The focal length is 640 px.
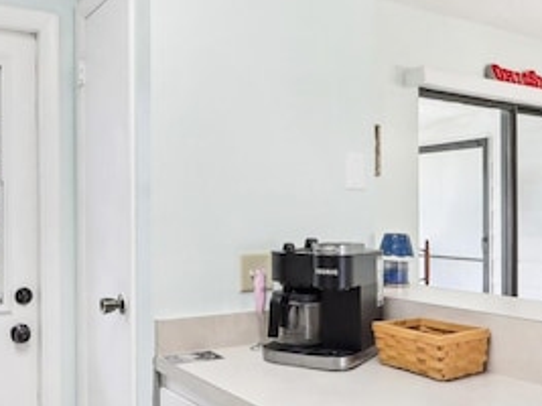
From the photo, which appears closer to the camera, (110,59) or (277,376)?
(277,376)

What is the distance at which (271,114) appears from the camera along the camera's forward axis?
6.57 feet

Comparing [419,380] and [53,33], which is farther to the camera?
[53,33]

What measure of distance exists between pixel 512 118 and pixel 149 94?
9.18ft

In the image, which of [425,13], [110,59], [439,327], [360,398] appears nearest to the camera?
[360,398]

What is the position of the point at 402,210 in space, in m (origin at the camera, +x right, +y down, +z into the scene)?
(0.67, 0.04, 3.27)

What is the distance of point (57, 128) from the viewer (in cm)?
231

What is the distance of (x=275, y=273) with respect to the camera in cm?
180

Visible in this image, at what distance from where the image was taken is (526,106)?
13.1 feet

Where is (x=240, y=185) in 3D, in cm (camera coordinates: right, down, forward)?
(-9, -5, 194)

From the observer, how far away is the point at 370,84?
7.28 ft

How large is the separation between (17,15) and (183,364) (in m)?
1.39

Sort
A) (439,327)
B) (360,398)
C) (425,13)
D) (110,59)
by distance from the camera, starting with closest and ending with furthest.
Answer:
1. (360,398)
2. (439,327)
3. (110,59)
4. (425,13)

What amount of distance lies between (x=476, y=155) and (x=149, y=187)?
2644 mm

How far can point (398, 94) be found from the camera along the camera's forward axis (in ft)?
10.9

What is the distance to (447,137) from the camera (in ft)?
12.4

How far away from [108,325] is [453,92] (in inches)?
93.0

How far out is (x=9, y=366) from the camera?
224cm

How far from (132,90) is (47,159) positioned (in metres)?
0.58

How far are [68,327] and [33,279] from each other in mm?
218

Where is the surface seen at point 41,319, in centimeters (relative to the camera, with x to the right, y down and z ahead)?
(-83, 43, 227)

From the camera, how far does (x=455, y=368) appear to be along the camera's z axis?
1550 millimetres
